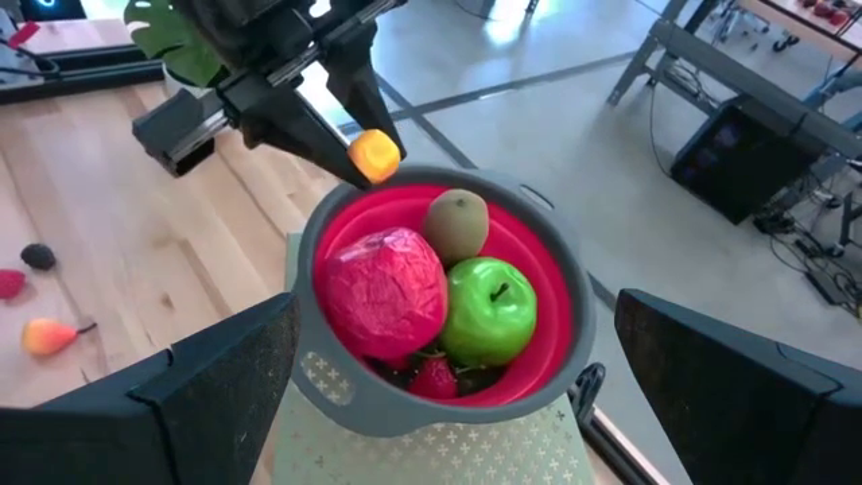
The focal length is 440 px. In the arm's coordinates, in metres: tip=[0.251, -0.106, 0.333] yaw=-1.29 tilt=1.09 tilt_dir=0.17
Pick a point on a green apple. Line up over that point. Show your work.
Green apple: at (486, 336)
Spot straight below the gripper: below the image
Error right in the image ≈ 0.058 m
Error up in the image ≈ 0.081 m
Image right, in the arm's axes = (cos(yaw), sin(yaw)) = (cos(-1.29), sin(-1.29)) = (0.277, -0.961)
Image up, in the arm's axes = (-sin(yaw), cos(yaw)) = (0.961, 0.277)
Move = error right × image right + error up × image up = 0.058 × (0.277, -0.961) + 0.081 × (0.961, 0.277) = (0.094, -0.033) m
New position = tip + move = (0.251, -0.106) + (0.094, -0.033) = (0.345, -0.139) m
Length of the move = √(0.094² + (-0.033)²) = 0.100 m
Lined up to begin with (within 0.02 m)? 0.100 ≥ 0.02, so no
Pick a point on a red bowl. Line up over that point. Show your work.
Red bowl: at (391, 208)
Spot straight below the gripper: below the image
Error right in the image ≈ -0.009 m
Error up in the image ≈ 0.188 m
Image right, in the arm's axes = (cos(yaw), sin(yaw)) = (cos(-1.29), sin(-1.29)) = (0.277, -0.961)
Image up, in the arm's axes = (-sin(yaw), cos(yaw)) = (0.961, 0.277)
Move = error right × image right + error up × image up = -0.009 × (0.277, -0.961) + 0.188 × (0.961, 0.277) = (0.178, 0.061) m
New position = tip + move = (0.251, -0.106) + (0.178, 0.061) = (0.429, -0.045) m
Length of the move = √(0.178² + 0.061²) = 0.188 m
Lined up to begin with (within 0.02 m)? 0.188 ≥ 0.02, so no
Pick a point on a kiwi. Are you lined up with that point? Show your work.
Kiwi: at (455, 222)
Spot straight below the gripper: below the image
Error right in the image ≈ 0.034 m
Error up in the image ≈ 0.155 m
Image right, in the arm's axes = (cos(yaw), sin(yaw)) = (cos(-1.29), sin(-1.29)) = (0.277, -0.961)
Image up, in the arm's axes = (-sin(yaw), cos(yaw)) = (0.961, 0.277)
Move = error right × image right + error up × image up = 0.034 × (0.277, -0.961) + 0.155 × (0.961, 0.277) = (0.158, 0.010) m
New position = tip + move = (0.251, -0.106) + (0.158, 0.010) = (0.409, -0.096) m
Length of the move = √(0.158² + 0.010²) = 0.158 m
Lined up (within 0.02 m)? 0.158 ≥ 0.02, so no
